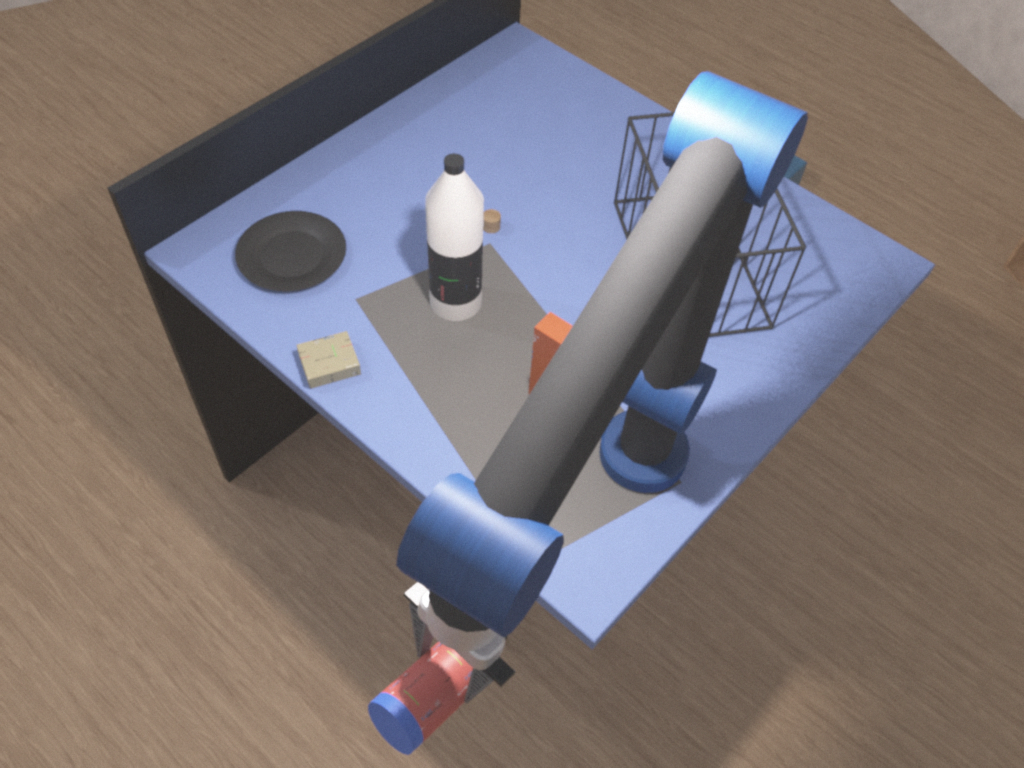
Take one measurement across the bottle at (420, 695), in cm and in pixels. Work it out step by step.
Physical size ≈ 6.3 cm
Endpoints: (401, 675), (445, 720)
Size in the image = √((445 - 401)² + (720 - 675)²) = 63 px
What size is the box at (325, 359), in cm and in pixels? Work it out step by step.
Physical size ≈ 8.3 cm
Endpoints: (303, 366), (354, 352)
Size in the image = √((354 - 303)² + (366 - 352)²) = 53 px
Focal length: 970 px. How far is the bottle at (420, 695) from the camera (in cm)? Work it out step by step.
Distance = focal length × physical size / size in the image = 970 × 6.3 / 63 = 97.0 cm
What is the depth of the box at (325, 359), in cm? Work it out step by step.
Distance = focal length × physical size / size in the image = 970 × 8.3 / 53 = 151.9 cm
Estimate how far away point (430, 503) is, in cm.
82.6
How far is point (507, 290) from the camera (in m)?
1.666
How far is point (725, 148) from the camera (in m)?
0.943
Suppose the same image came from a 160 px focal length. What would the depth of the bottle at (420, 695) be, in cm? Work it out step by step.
Distance = focal length × physical size / size in the image = 160 × 6.3 / 63 = 16.0 cm
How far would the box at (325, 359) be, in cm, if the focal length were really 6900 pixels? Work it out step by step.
Distance = focal length × physical size / size in the image = 6900 × 8.3 / 53 = 1080.6 cm
